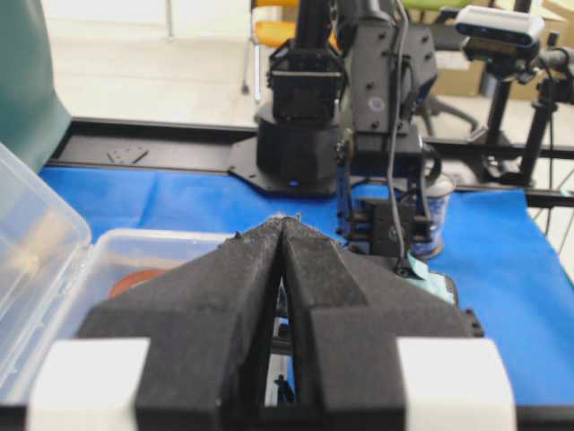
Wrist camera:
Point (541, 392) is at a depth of 0.458 m.
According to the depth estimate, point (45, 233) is 0.472 m from the camera.
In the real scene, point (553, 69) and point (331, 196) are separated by 0.310 m, point to point.
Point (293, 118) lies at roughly 0.682 m from the camera.
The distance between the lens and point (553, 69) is 0.688 m.
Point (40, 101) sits 0.711 m from the camera.
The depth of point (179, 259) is 0.490 m.
